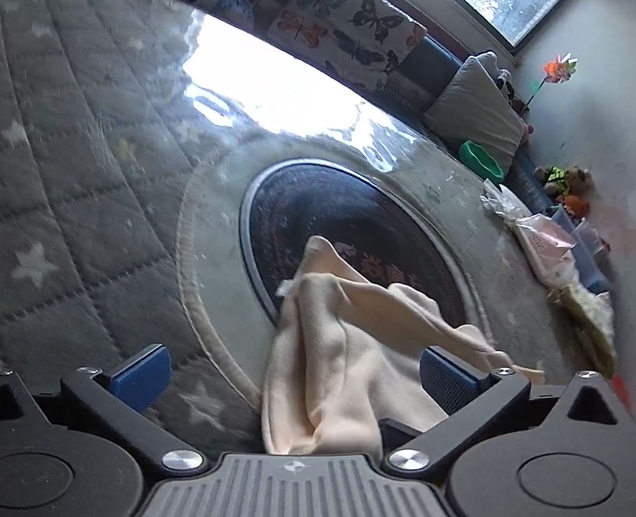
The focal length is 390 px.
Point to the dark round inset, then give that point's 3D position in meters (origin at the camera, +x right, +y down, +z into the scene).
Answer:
(346, 221), at (0.025, -0.032, 0.338)

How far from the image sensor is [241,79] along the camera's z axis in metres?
0.379

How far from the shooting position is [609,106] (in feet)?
5.572

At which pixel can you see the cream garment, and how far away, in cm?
(336, 358), 19.7 cm

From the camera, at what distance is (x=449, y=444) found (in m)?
0.067

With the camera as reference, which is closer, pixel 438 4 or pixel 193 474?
pixel 193 474

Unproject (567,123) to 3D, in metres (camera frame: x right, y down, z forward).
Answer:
(1.582, -0.830, 1.971)

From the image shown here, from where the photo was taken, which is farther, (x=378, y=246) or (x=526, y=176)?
(x=526, y=176)

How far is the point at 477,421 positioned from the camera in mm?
74

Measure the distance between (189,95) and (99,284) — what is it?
211mm

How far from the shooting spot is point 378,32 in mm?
1564

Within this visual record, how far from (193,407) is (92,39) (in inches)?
13.22

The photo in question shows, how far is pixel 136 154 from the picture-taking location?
0.776 ft

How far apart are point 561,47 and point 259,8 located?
2148 mm

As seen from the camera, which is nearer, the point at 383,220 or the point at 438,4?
the point at 383,220

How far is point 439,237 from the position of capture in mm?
429

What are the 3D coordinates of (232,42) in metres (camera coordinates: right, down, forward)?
(-0.105, -0.272, 0.427)

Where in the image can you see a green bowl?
(482, 158)

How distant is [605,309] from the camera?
622 mm

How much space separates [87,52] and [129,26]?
8.9 centimetres

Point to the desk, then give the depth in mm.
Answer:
(6, 148), 173 mm
